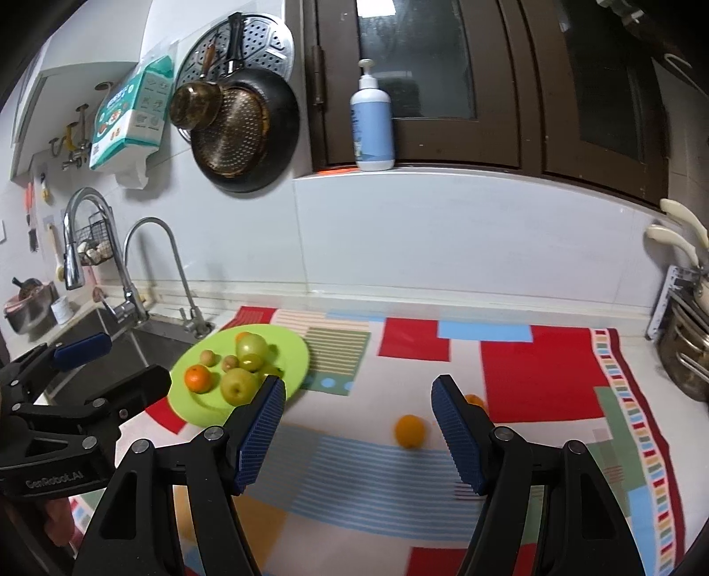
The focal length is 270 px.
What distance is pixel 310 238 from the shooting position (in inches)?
17.50

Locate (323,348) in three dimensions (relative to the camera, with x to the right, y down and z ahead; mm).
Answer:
(-53, 66, 415)

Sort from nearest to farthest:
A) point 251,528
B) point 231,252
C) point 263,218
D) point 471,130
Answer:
point 251,528
point 471,130
point 263,218
point 231,252

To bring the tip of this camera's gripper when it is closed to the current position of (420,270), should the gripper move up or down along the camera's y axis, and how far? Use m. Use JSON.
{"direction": "up", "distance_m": 0.092}

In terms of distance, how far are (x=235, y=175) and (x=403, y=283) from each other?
333mm

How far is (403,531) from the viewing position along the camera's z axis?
0.563 feet

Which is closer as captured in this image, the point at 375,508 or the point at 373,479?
the point at 375,508

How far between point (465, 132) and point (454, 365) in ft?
1.207

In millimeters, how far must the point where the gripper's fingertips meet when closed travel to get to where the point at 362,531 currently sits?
164

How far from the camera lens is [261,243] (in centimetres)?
47.4

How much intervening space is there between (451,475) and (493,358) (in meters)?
0.195

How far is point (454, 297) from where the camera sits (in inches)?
16.76

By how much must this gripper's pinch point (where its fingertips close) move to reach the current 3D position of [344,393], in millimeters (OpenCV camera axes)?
(-18, 74, 199)

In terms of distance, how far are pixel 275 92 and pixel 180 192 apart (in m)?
0.312

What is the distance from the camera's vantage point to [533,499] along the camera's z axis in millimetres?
170

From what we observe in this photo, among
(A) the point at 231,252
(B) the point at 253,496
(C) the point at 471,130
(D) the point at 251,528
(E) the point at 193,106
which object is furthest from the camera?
(A) the point at 231,252

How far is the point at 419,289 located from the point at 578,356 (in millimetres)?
293

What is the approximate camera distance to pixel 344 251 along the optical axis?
441 millimetres

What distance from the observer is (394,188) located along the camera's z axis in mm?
372

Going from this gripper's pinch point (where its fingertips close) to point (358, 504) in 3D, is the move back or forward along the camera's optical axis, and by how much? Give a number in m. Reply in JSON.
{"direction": "forward", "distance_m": 0.070}

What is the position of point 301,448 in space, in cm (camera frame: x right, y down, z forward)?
(-6.1, 15.2, 25.8)

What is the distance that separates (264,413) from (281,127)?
1.291 ft

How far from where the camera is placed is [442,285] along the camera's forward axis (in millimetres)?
428

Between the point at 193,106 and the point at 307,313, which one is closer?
the point at 193,106

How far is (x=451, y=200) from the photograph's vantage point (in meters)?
0.359

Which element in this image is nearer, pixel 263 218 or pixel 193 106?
pixel 193 106

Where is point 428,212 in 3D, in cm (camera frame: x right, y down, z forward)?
(10.3, -13.6, 37.7)
